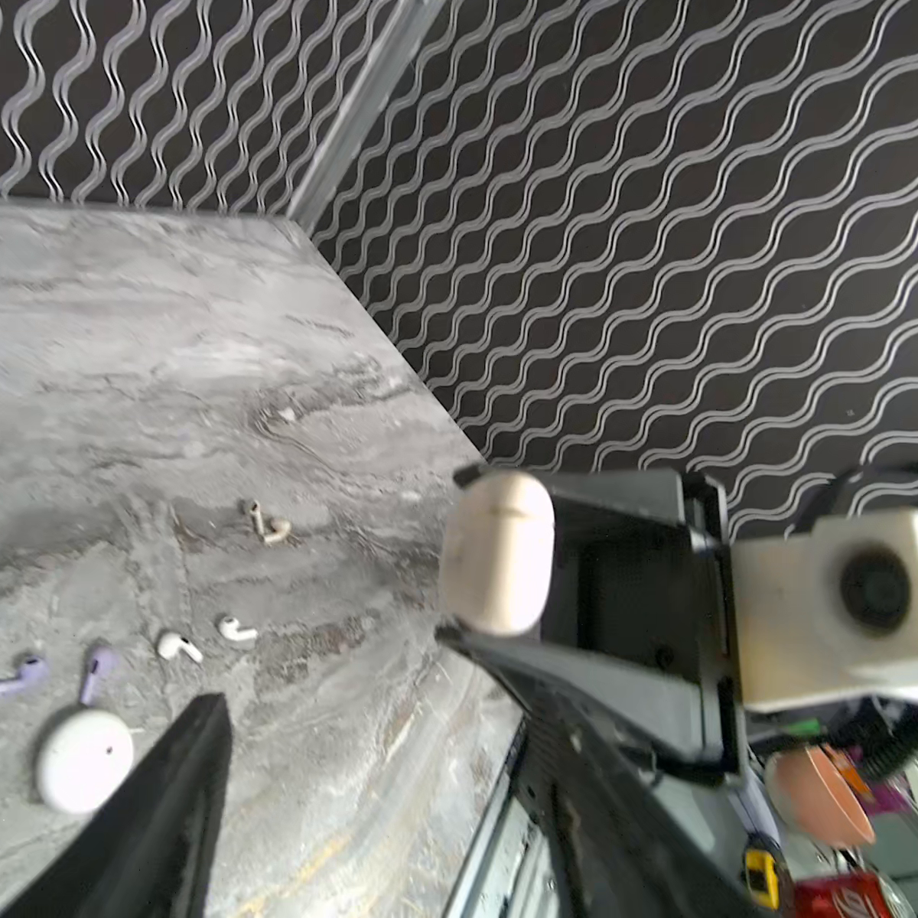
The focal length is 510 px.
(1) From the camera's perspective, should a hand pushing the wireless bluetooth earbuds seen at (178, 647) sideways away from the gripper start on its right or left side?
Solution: right
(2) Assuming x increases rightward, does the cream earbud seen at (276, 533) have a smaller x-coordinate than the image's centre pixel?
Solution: yes
